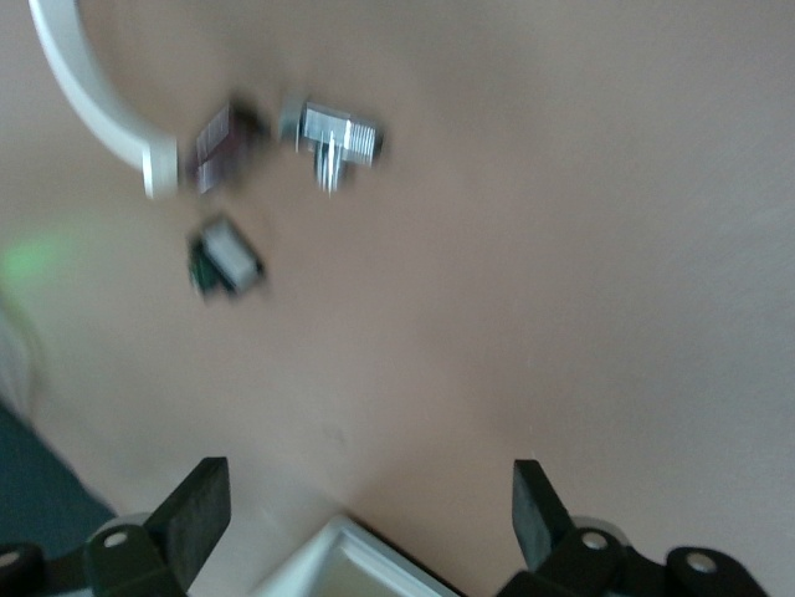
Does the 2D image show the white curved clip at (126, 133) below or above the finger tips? above
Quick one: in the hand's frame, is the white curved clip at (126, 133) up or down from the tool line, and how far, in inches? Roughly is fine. up 6
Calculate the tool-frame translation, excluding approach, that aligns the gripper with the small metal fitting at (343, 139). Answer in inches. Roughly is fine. left 1; up 6
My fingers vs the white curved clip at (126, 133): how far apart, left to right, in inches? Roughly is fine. left 7
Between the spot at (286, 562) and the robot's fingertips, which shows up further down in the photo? the spot at (286, 562)
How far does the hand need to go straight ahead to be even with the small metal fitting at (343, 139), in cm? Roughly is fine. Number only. 12
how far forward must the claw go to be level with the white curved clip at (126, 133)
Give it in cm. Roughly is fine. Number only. 17
